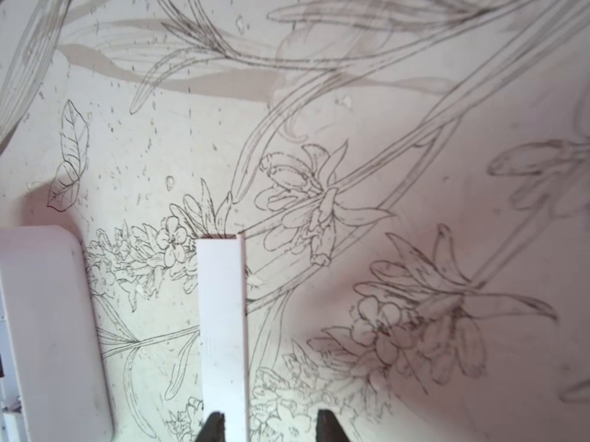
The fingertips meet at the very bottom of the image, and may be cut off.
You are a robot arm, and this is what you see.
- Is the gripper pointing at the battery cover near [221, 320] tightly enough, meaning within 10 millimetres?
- No.
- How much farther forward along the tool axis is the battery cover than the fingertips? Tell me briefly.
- 48 millimetres along the approach axis.
